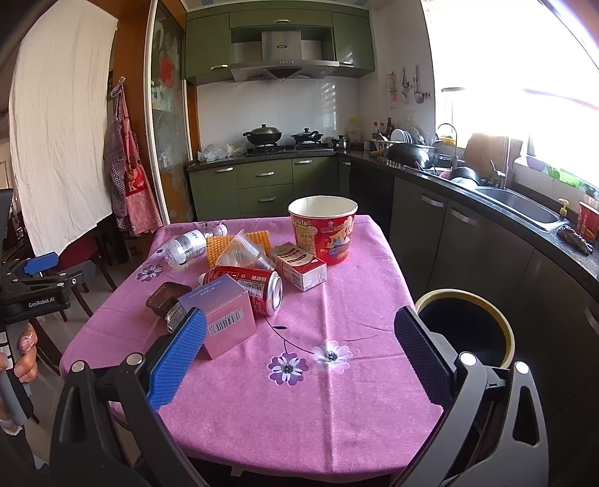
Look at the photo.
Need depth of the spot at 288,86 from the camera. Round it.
Depth: 193 cm.

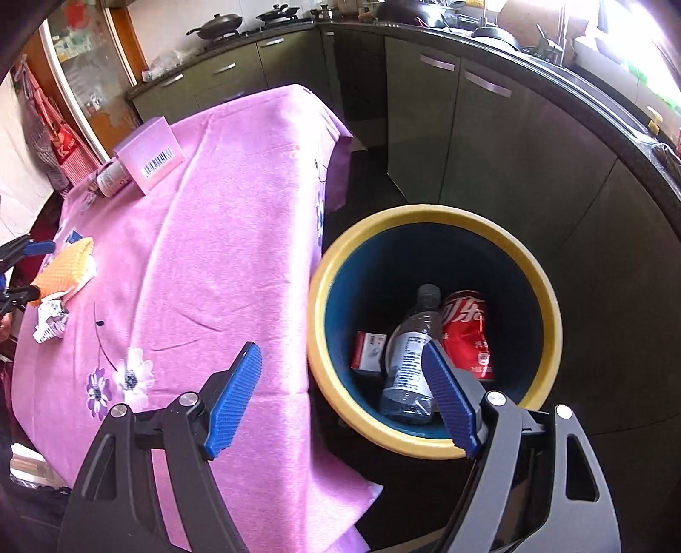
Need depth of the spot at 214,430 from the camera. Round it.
Depth: 6 cm.

